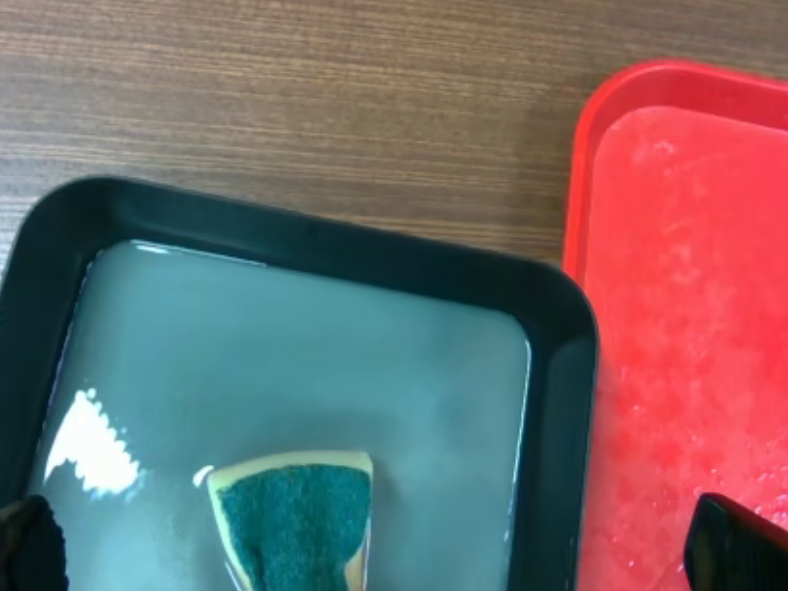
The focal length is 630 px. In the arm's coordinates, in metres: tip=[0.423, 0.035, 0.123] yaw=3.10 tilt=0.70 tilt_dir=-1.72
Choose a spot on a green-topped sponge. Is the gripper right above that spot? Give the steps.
Green-topped sponge: pixel (302, 547)
Spot straight below the gripper: (342, 493)
Error right in the image ≈ -0.011 m
Error up in the image ≈ -0.016 m
Image right, in the arm's axes = (cos(yaw), sin(yaw)) = (cos(3.10), sin(3.10)) = (-0.999, 0.042)
Image up, in the arm's axes = (-sin(yaw), cos(yaw)) = (-0.042, -0.999)
Move = error right · image right + error up · image up = -0.011 · (-0.999, 0.042) + (-0.016) · (-0.042, -0.999) = (0.012, 0.016) m
Goal = tip + move = (0.423, 0.035) + (0.012, 0.016) = (0.435, 0.051) m
Distance to move = √(0.012² + 0.016²) = 0.02000 m
Lined up (within 0.02 m)? 0.02000 ≥ 0.02, so no
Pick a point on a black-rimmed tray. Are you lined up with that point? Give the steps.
Black-rimmed tray: pixel (281, 271)
Spot straight below the gripper: (342, 493)
Error right in the image ≈ -0.024 m
Error up in the image ≈ 0.080 m
Image right, in the arm's axes = (cos(yaw), sin(yaw)) = (cos(3.10), sin(3.10)) = (-0.999, 0.042)
Image up, in the arm's axes = (-sin(yaw), cos(yaw)) = (-0.042, -0.999)
Move = error right · image right + error up · image up = -0.024 · (-0.999, 0.042) + 0.080 · (-0.042, -0.999) = (0.021, -0.081) m
Goal = tip + move = (0.423, 0.035) + (0.021, -0.081) = (0.444, -0.046) m
Distance to move = √(0.021² + (-0.081)²) = 0.084 m
Lined up (within 0.02 m)? 0.084 ≥ 0.02, so no
